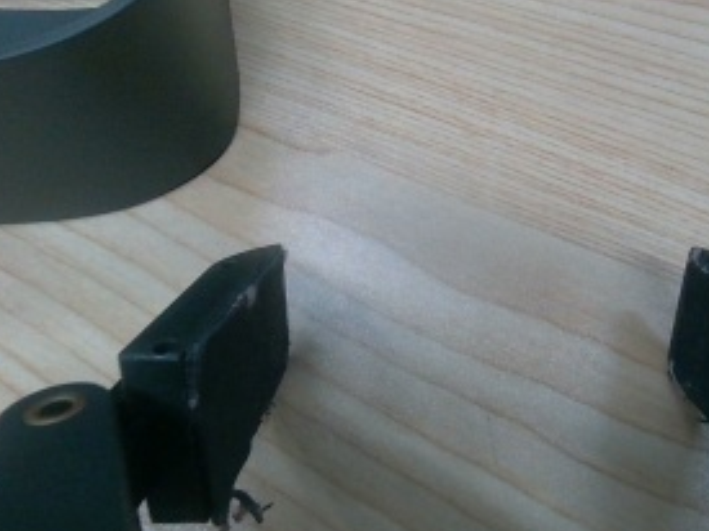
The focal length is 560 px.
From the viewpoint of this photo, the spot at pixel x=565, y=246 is 14.2 cm away.
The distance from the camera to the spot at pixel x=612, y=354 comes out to 12.8 cm.
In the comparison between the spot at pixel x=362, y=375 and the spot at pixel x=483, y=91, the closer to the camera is the spot at pixel x=362, y=375.
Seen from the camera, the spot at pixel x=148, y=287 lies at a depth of 15.1 cm.
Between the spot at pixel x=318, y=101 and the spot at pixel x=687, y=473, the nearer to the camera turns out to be the spot at pixel x=687, y=473.
